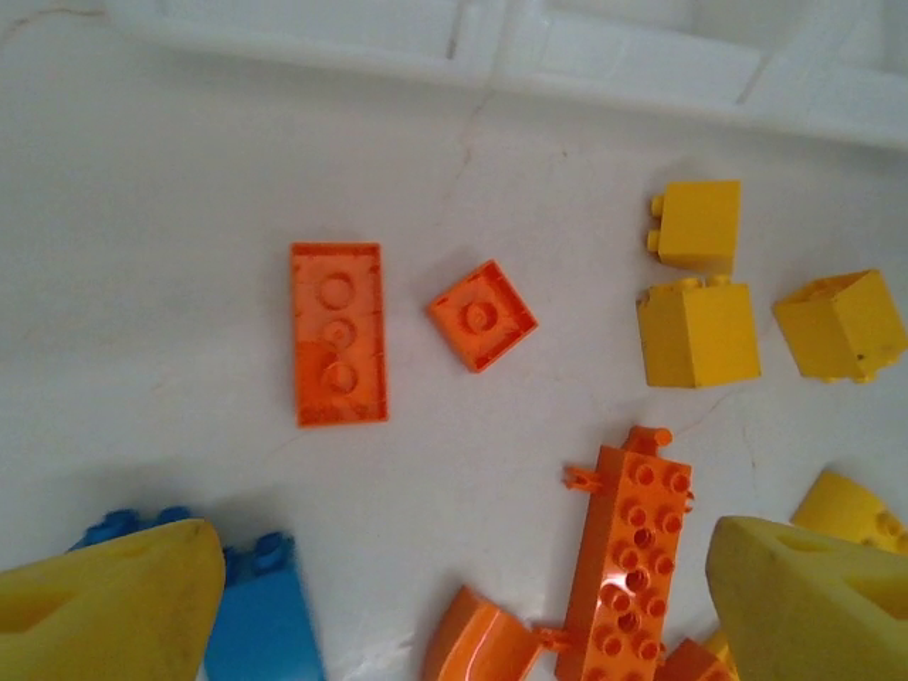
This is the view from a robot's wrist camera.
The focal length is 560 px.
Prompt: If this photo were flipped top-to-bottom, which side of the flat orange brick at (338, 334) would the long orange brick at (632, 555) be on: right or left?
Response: right

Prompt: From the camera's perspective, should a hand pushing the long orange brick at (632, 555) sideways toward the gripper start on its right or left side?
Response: right

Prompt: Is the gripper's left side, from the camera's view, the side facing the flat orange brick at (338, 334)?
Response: yes

